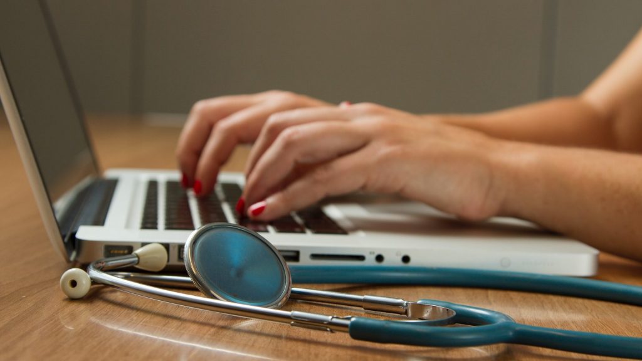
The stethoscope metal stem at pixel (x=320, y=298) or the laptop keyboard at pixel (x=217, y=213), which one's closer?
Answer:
The stethoscope metal stem sits closer.
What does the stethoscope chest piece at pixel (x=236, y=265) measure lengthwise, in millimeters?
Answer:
Looks like 51 mm.
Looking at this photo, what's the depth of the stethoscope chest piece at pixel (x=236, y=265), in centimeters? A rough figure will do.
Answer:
Around 49 cm.
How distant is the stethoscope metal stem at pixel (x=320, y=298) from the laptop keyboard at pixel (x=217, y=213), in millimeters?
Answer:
Best guess: 188 mm.
